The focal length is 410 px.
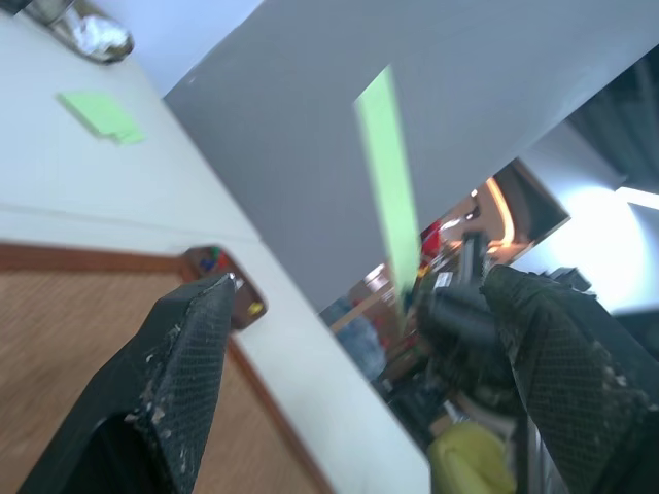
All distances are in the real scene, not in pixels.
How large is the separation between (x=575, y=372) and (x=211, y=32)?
36.31 inches

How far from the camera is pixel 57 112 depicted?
37.0cm

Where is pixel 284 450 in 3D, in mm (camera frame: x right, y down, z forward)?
(-33, 142, 282)

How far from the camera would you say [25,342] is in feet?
0.573

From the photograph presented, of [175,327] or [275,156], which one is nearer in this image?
[175,327]

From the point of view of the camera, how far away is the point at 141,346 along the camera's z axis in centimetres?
6.5

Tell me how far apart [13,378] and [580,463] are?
0.194m

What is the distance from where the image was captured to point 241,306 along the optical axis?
371 millimetres

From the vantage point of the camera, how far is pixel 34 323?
18.4 centimetres

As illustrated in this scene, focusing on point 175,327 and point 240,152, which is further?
point 240,152

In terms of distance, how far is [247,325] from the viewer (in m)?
0.369

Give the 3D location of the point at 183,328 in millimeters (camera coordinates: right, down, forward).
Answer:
(-25, 14, 69)

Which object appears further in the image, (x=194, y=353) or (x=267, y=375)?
(x=267, y=375)

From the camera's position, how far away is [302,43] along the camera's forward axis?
2.638 feet

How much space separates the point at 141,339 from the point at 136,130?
510mm

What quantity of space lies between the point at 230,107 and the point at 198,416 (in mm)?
860

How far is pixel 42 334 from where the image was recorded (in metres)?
0.184
